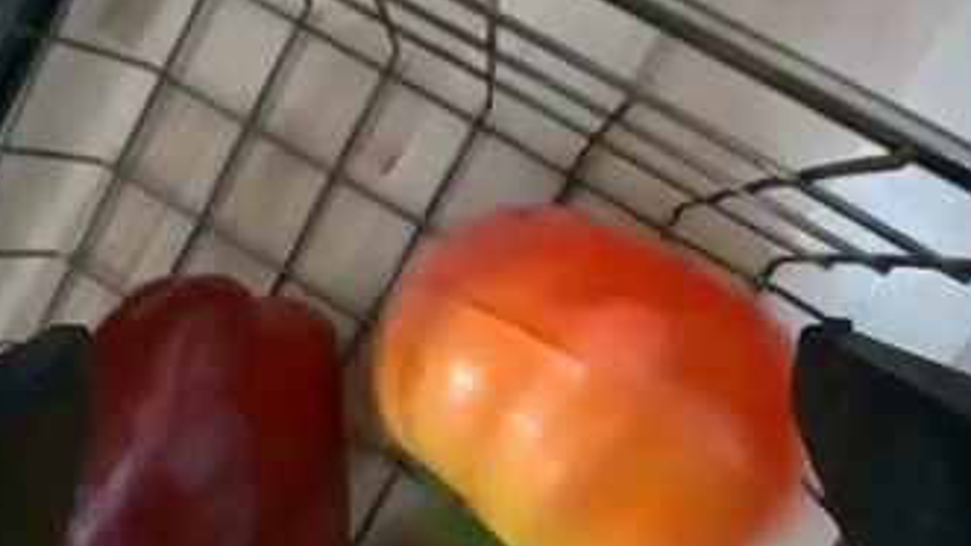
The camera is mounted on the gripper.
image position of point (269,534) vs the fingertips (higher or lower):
lower
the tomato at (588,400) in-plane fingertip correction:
25 millimeters to the right, then 24 millimeters down
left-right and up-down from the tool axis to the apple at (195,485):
43 millimeters to the left, then 58 millimeters down
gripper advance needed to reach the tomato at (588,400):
32 millimeters
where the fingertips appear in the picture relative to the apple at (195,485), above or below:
above
